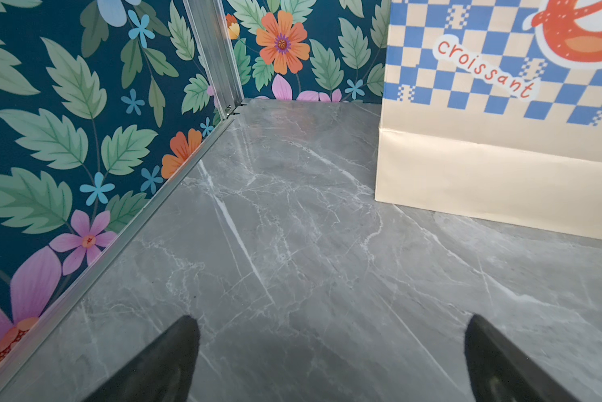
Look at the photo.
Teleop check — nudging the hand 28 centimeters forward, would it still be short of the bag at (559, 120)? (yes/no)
no
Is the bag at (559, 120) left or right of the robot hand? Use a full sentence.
Relative to the gripper, the bag at (559, 120) is on the right.
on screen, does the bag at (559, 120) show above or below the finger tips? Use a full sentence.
The bag at (559, 120) appears above the finger tips in the photo.
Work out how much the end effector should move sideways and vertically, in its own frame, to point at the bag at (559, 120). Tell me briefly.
It's 15.4 centimeters right and 3.8 centimeters up.
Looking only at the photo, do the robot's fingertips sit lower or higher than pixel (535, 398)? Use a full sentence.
In the photo, the robot's fingertips appear higher than pixel (535, 398).
